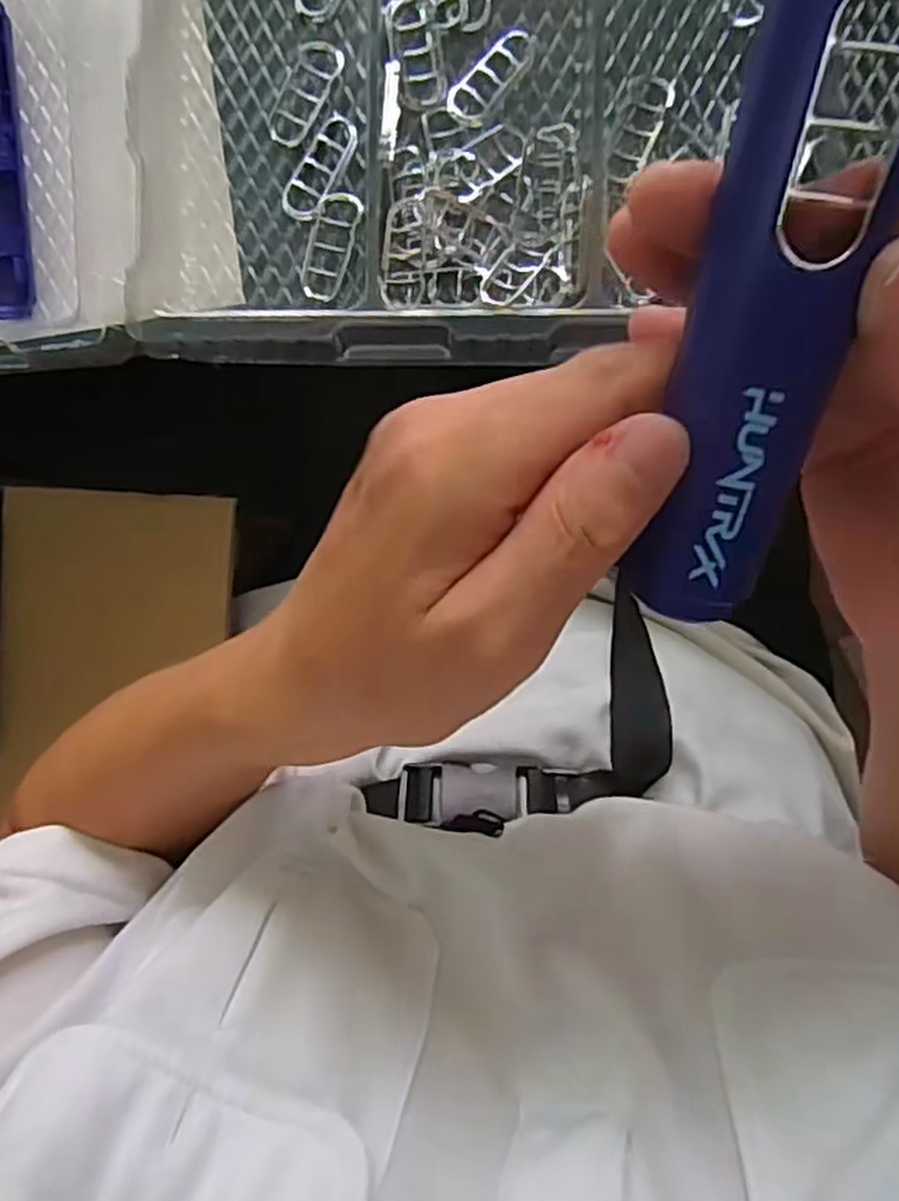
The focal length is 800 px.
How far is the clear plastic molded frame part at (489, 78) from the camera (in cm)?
38.8
